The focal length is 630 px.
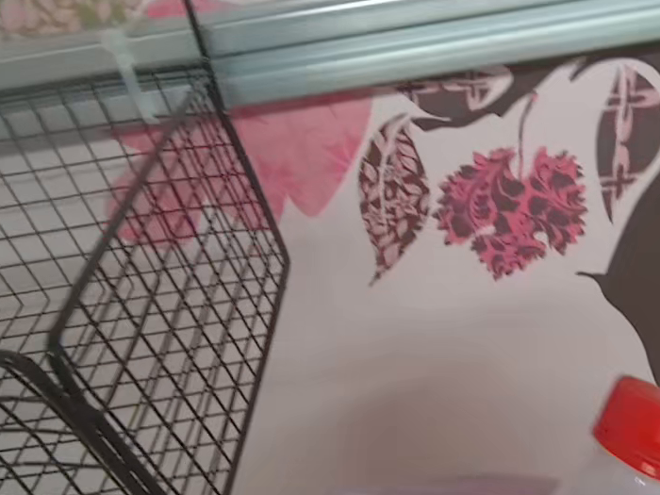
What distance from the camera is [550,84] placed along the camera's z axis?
304 mm

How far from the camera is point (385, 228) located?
36.0 centimetres

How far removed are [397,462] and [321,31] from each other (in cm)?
29.2

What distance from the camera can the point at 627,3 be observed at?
24.8 cm

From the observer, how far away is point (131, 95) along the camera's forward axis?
288 mm

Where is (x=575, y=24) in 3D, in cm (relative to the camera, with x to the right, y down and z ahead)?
(10.1, -8.7, 25.5)

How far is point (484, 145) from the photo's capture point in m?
0.326

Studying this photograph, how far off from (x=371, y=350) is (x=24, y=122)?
20.1cm

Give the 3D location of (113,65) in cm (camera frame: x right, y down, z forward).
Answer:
(-7.5, -6.2, 28.7)

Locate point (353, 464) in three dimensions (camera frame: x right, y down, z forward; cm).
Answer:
(1.8, 14.6, 45.9)

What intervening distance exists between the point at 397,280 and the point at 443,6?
0.510ft

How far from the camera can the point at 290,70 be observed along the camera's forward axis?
0.921 feet

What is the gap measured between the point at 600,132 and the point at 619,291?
0.343 ft

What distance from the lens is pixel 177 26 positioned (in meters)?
0.282

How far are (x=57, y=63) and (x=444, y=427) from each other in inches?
11.40

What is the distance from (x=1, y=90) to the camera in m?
0.301

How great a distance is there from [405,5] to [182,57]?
87mm

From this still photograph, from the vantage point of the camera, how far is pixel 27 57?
0.972ft
